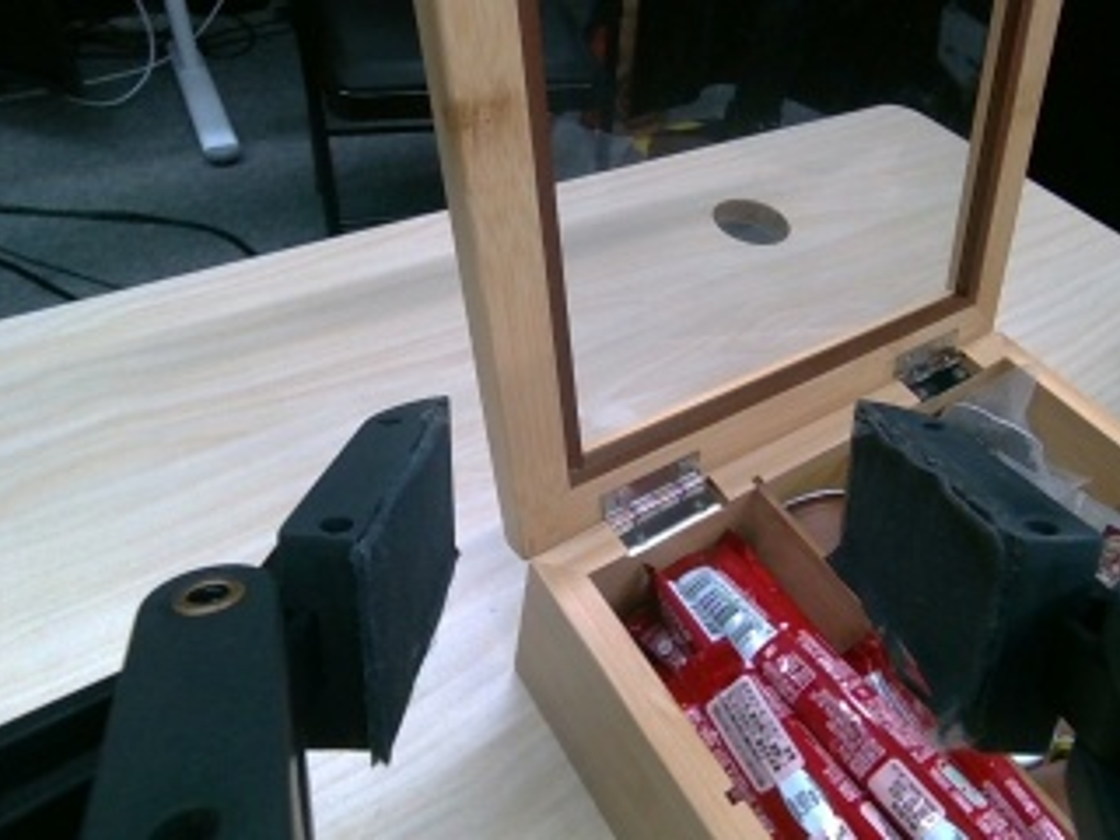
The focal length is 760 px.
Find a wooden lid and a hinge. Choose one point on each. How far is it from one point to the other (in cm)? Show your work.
Wooden lid: at (565, 456), depth ≈ 21.2 cm
Hinge: at (663, 498), depth ≈ 23.6 cm
Gap in the image plane ≈ 3.3 cm
Depth gap = 23.6 - 21.2 = 2.4 cm
Distance = √(gap in the image plane² + depth gap²) = √(3.3² + 2.4²) = 4.1 cm
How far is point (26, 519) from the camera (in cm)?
28.5
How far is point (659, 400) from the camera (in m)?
0.231
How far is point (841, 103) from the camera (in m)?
0.230
